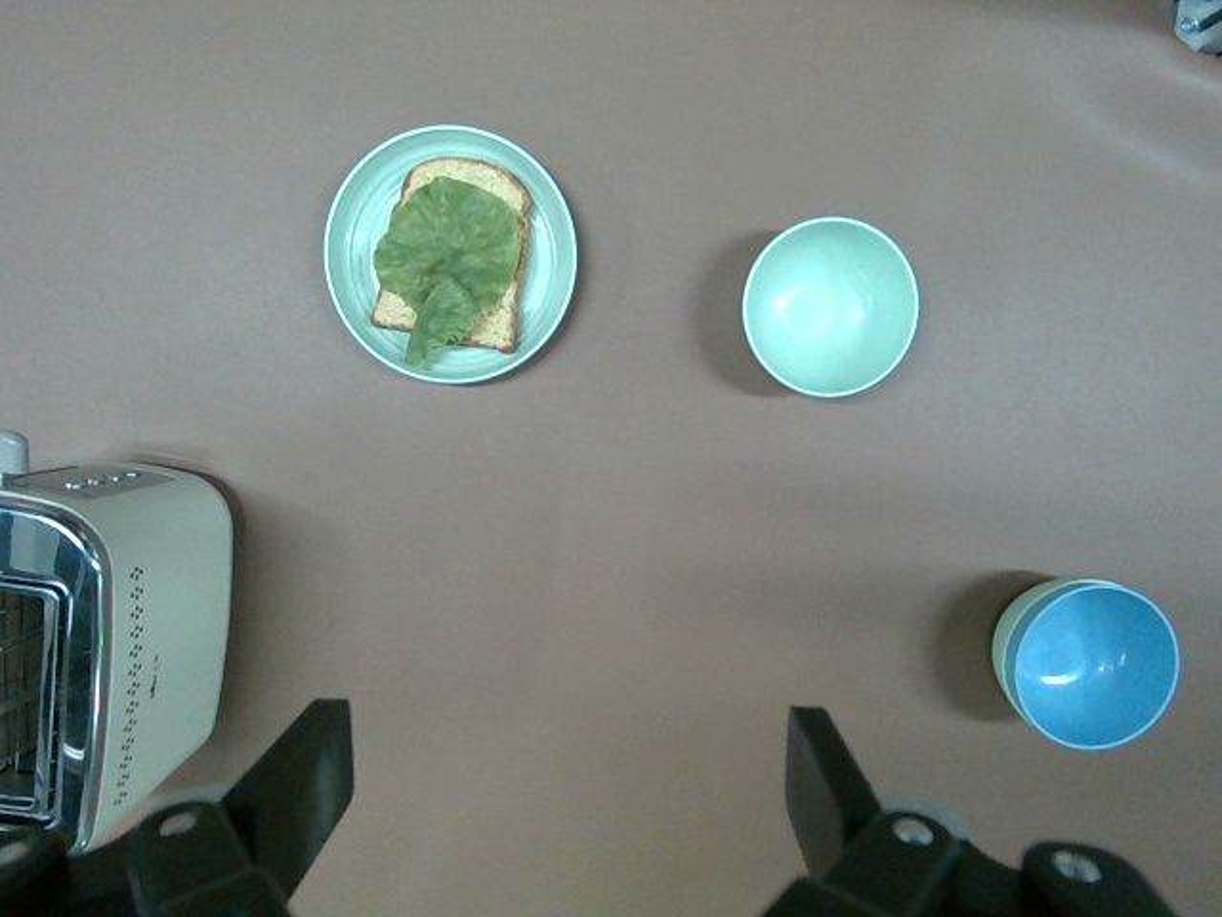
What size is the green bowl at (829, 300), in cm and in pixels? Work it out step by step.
Real size ≈ 13.7 cm
Edges: (830, 218), (830, 396)
Size in pixels = 396 - 218 = 178 px
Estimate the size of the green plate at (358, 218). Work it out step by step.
Real size ≈ 20.0 cm
Edges: (450, 127), (450, 383)
Size in pixels = 383 - 127 = 256 px
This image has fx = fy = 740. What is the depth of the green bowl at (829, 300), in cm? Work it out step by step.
Distance from the camera = focal length × real size / size in pixels = 740 × 13.7 / 178 = 57.0 cm
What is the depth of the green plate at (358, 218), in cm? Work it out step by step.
Distance from the camera = focal length × real size / size in pixels = 740 × 20.0 / 256 = 57.8 cm
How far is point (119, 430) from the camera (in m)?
0.62
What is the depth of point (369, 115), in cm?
59.2
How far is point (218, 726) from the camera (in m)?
0.65
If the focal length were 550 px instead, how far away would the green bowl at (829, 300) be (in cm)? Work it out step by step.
Distance from the camera = focal length × real size / size in pixels = 550 × 13.7 / 178 = 42.3 cm
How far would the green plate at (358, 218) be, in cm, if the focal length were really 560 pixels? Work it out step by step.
Distance from the camera = focal length × real size / size in pixels = 560 × 20.0 / 256 = 43.8 cm
